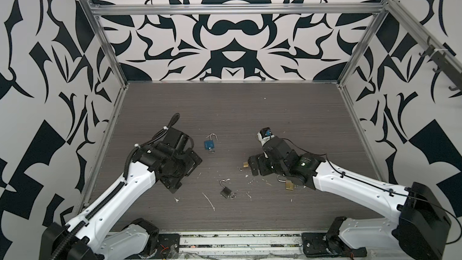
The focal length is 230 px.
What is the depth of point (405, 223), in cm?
41.8
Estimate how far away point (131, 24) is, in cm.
100.9
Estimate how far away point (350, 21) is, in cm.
102.8
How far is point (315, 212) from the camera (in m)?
0.831
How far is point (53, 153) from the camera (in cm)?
77.4
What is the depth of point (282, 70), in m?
1.240
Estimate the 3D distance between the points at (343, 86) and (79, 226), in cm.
132.4
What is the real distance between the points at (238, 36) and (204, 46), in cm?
17.3
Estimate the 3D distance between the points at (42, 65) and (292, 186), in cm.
95.2
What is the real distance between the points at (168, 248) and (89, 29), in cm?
91.6
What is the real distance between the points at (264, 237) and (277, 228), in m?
0.055
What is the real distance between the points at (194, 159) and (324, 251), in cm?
51.4
